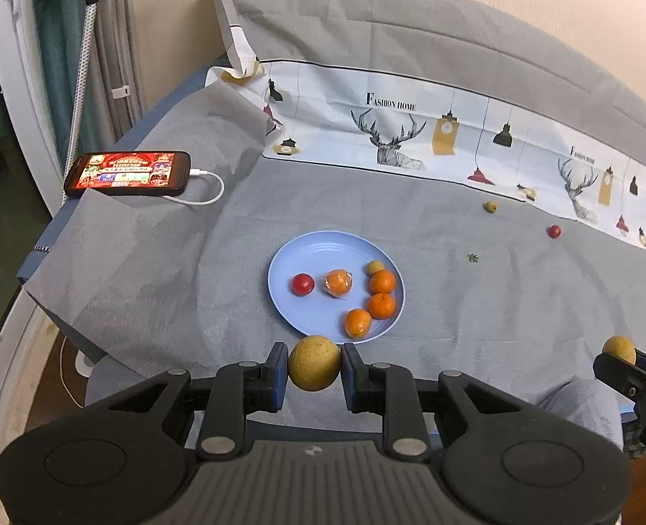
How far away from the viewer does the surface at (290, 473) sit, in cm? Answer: 5.1cm
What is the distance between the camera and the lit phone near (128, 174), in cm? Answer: 33.3cm
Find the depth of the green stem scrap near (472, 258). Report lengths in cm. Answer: 56.1cm
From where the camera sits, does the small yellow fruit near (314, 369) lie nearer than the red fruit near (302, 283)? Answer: Yes
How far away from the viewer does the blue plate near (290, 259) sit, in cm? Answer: 49.0cm
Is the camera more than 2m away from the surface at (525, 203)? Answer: No
